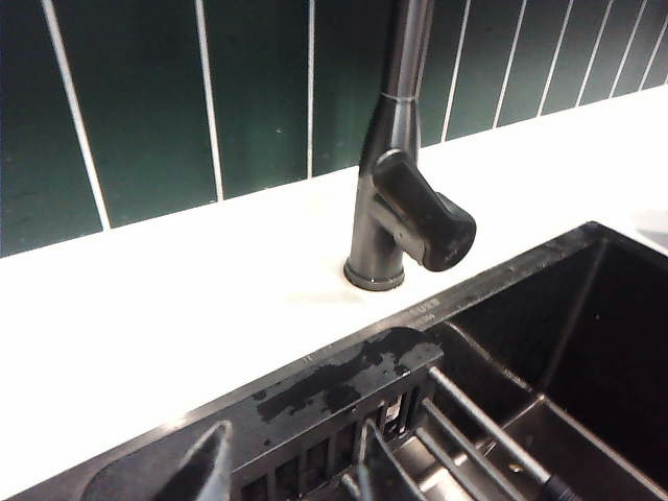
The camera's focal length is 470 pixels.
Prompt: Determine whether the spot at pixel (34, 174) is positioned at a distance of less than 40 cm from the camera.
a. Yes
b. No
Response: a.

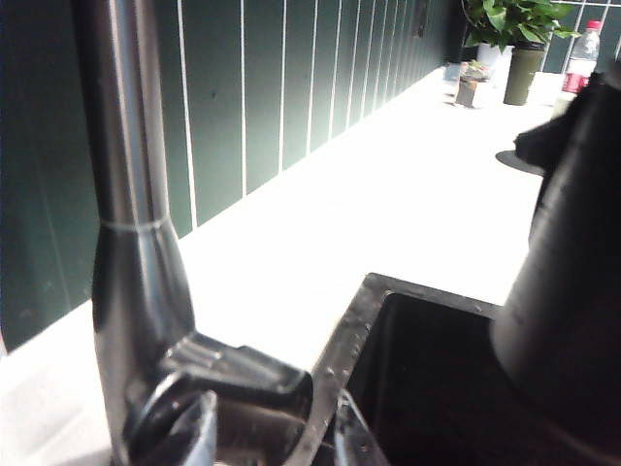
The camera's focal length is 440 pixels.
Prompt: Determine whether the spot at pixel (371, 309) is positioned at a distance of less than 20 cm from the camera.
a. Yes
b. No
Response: b.

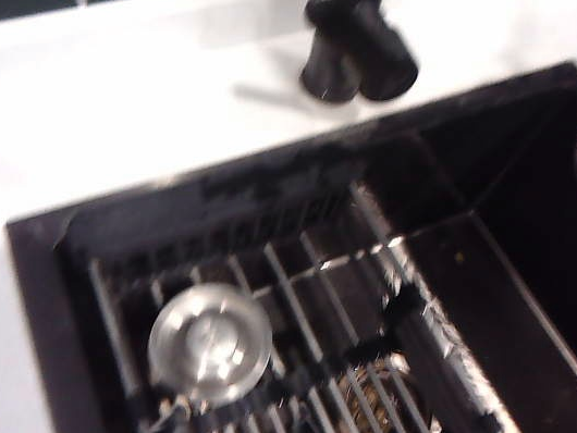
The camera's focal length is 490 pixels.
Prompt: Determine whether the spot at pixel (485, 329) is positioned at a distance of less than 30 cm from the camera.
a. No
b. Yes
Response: a.

